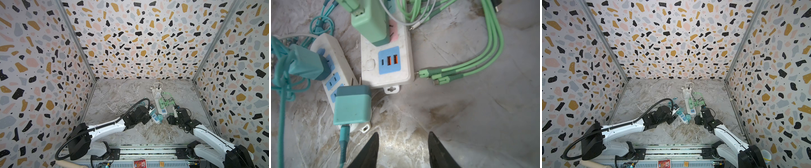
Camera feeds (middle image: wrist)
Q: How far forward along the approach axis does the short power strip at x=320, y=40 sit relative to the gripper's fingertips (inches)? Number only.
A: 6
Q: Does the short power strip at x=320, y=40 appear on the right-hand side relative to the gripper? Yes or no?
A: no
